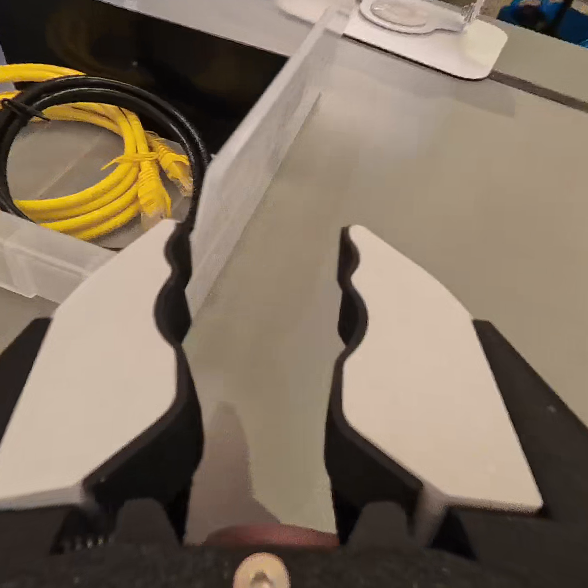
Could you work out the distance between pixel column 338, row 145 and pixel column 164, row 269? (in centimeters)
Approx. 25.3 centimeters

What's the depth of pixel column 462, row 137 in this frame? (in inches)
Approx. 14.3 inches

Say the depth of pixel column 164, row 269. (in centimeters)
Approx. 10.2 centimeters

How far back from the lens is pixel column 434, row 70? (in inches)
Approx. 17.0 inches

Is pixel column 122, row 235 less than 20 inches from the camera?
Yep

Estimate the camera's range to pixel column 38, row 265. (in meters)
Approx. 0.160 meters

